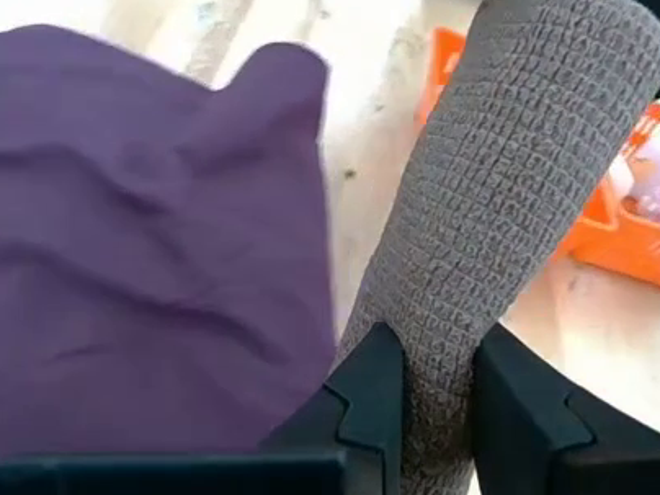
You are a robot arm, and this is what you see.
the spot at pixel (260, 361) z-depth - 16.4 cm
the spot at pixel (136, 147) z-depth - 20.2 cm
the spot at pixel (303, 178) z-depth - 22.8 cm
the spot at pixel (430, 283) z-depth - 8.9 cm
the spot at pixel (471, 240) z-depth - 8.6 cm
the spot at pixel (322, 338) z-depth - 18.0 cm
